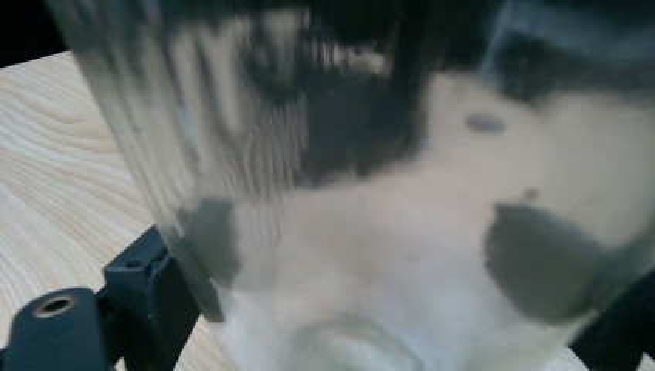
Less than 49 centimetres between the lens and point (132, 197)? yes
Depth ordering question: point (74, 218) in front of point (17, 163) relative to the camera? yes
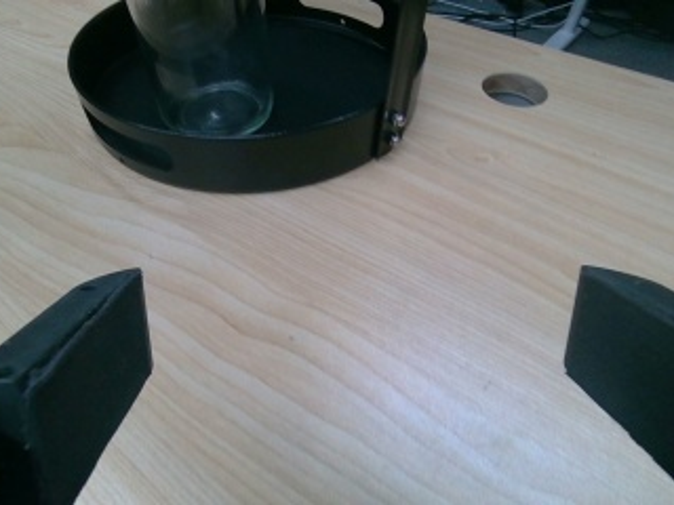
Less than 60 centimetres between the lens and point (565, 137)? yes
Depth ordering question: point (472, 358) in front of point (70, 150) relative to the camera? yes
